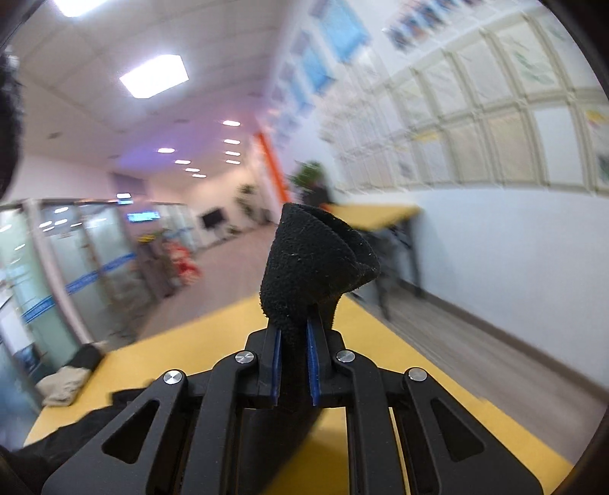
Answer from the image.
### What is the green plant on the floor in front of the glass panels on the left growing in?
The green plant isn't by the glass panels on the left; it's by the white wall, near the far yellow table.

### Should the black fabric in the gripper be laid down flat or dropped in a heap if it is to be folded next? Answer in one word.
Flat

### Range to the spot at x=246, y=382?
72 mm

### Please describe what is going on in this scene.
A gripper is holding up a piece of black fabric over a yellow table, with a beige bundle of cloth lying off to the left. Behind it is a long indoor space with glass panels on the left, ceiling lights, and a white wall with rows of framed sheets on the right.

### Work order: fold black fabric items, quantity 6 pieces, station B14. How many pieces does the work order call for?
6 pieces

